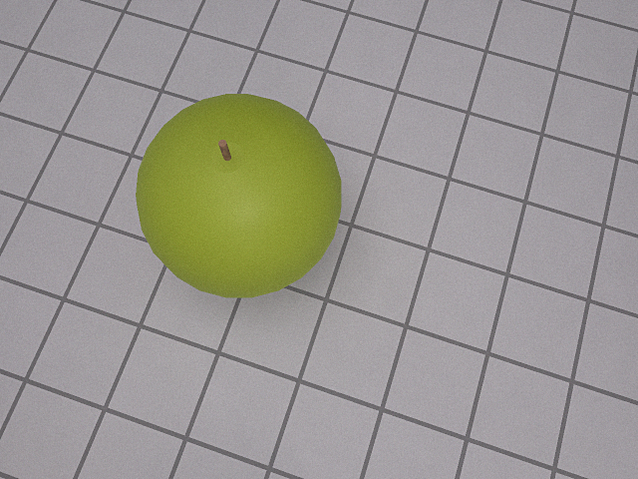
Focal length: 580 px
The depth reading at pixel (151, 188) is 194 millimetres.
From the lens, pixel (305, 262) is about 205 millimetres away.
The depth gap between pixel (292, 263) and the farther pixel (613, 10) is 88 millimetres.
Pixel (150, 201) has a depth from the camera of 194 millimetres.
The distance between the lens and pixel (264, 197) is 186 millimetres.
